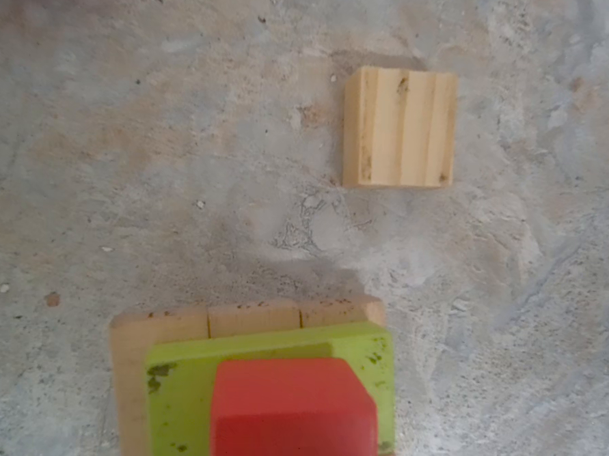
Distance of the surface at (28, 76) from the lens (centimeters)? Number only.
12.1
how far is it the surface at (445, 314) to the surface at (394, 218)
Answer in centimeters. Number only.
3.5
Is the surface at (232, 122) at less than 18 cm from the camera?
yes
